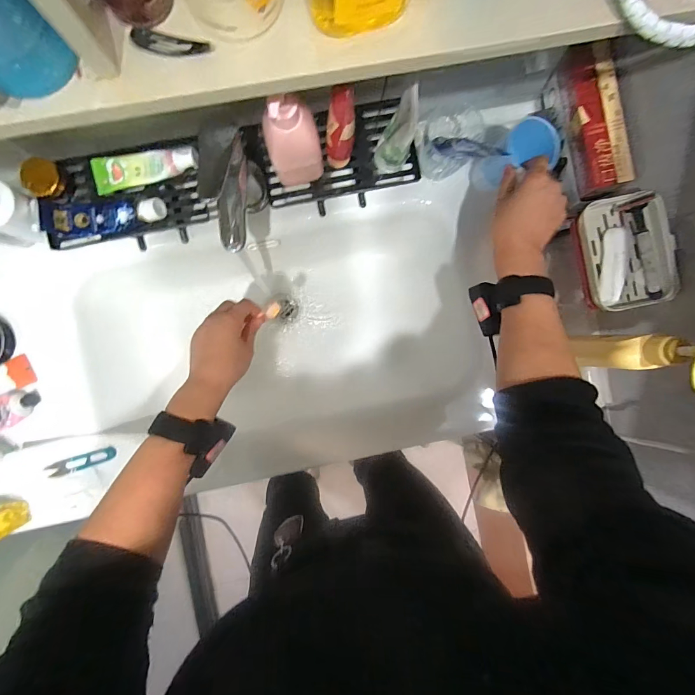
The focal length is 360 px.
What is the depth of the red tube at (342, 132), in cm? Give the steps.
Endpoints: (343, 85), (338, 168)
Real span: about 9.6 cm
Span in pixels = sqrt((343 - 338)^2 + (168 - 85)^2) = 83 px
Depth = focal length * real span / span in pixels = 360 * 9.6 / 83 = 41.6 cm
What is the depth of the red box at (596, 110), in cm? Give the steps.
Endpoints: (580, 45), (608, 191)
Real span: about 19.7 cm
Span in pixels = sqrt((608 - 580)^2 + (191 - 45)^2) = 149 px
Depth = focal length * real span / span in pixels = 360 * 19.7 / 149 = 47.6 cm
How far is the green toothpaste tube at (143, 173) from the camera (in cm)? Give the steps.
Endpoints: (93, 177), (197, 163)
Real span: about 13.6 cm
Span in pixels = sqrt((197 - 93)^2 + (177 - 163)^2) = 105 px
Depth = focal length * real span / span in pixels = 360 * 13.6 / 105 = 46.6 cm
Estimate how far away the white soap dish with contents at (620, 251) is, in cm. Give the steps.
Endpoints: (617, 194), (637, 307)
Real span: about 14.2 cm
Span in pixels = sqrt((637 - 617)^2 + (307 - 194)^2) = 115 px
Depth = focal length * real span / span in pixels = 360 * 14.2 / 115 = 44.5 cm
